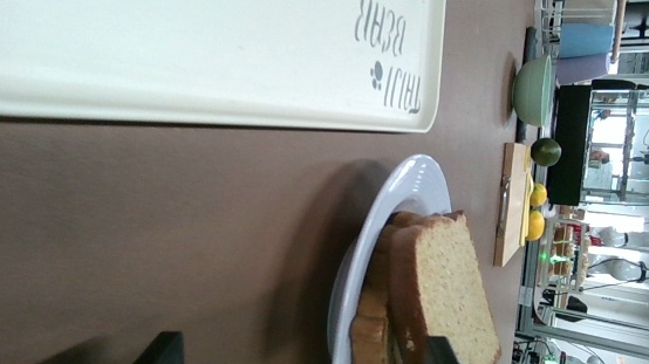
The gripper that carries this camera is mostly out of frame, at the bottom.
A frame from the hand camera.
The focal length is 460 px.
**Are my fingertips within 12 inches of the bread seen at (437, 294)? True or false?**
true

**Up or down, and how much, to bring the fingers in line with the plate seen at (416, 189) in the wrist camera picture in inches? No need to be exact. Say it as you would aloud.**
up by two inches

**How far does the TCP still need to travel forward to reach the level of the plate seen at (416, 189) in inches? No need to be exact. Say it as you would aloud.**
six inches

